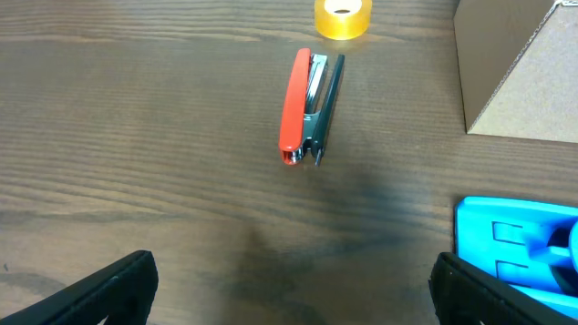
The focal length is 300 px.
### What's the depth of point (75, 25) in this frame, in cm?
Point (75, 25) sits about 33.6 centimeters away.

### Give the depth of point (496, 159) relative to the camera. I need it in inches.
Estimated at 7.8 inches.

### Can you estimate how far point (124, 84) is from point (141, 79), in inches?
Somewhere around 0.7 inches.

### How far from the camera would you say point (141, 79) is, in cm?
The camera is 27.7 centimeters from point (141, 79).

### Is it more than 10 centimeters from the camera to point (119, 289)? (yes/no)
no

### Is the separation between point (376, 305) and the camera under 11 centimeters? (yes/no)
no

